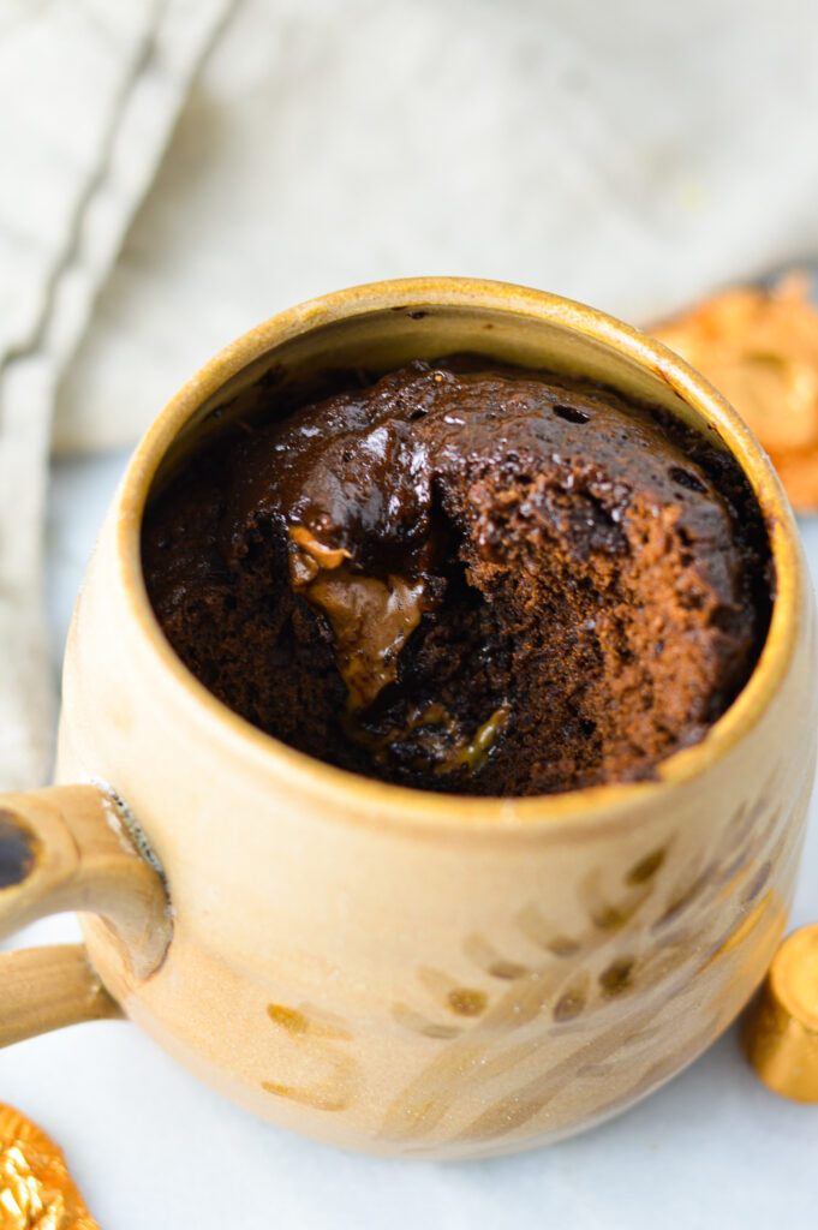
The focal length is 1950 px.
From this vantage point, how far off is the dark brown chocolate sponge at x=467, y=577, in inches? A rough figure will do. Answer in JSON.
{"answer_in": 10}
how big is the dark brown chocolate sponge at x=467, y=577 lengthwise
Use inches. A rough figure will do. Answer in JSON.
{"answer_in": 3}
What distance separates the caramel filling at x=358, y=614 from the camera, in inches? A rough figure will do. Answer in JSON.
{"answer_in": 10}
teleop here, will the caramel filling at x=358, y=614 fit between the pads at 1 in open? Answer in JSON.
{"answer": true}
